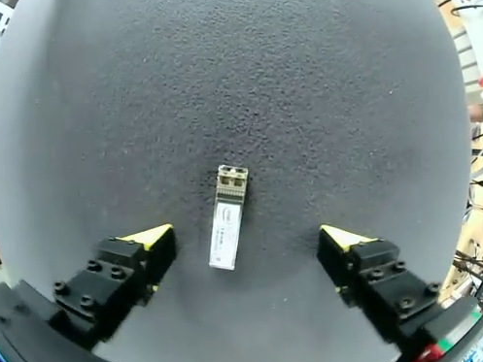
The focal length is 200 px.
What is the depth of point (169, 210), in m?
0.103
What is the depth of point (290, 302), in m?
0.103
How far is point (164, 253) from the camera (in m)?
0.088
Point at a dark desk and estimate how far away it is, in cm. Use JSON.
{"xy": [246, 61], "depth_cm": 10.3}
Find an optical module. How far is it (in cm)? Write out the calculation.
Pixel: (228, 229)
Edge pixels: (213, 216), (241, 219)
Size in pixels = √((241 - 213)² + (219 - 216)²) = 28 px
True size ≈ 1.3 cm
Distance = focal length × true size / size in pixels = 200 × 1.3 / 28 = 9.3 cm
